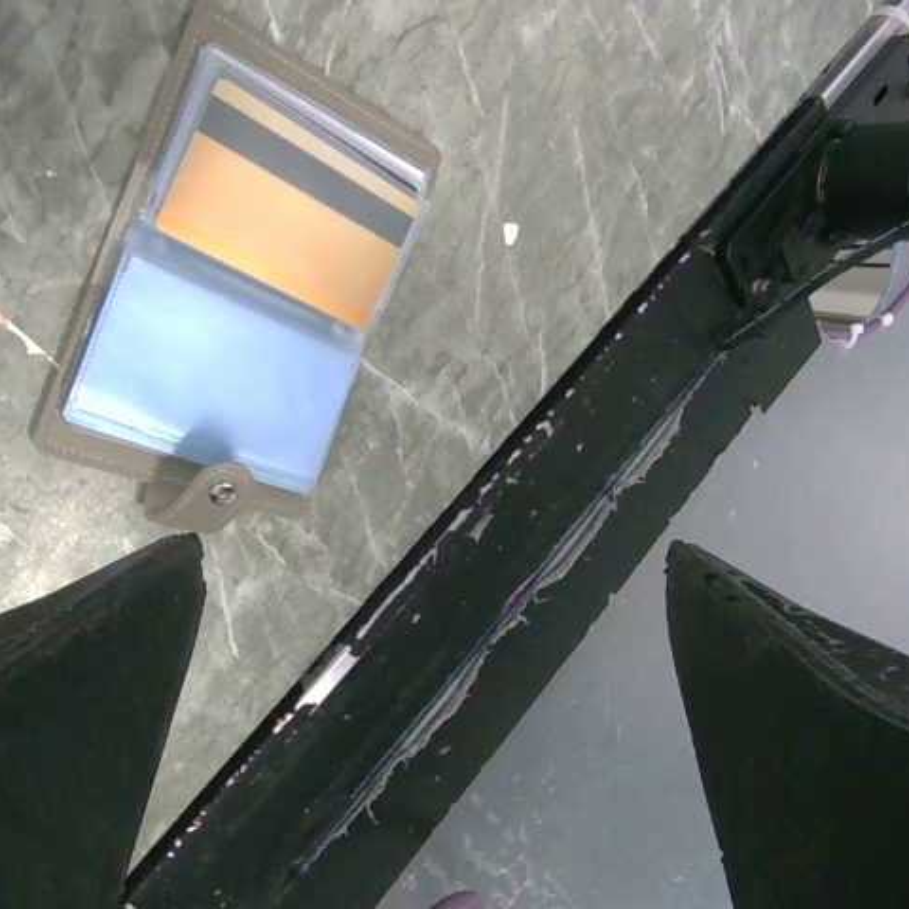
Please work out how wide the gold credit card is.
Measured across, the gold credit card comes to 0.055 meters.

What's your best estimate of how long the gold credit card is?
The object referred to as the gold credit card is roughly 0.084 meters long.

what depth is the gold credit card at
From the lens, the gold credit card is about 0.289 meters away.

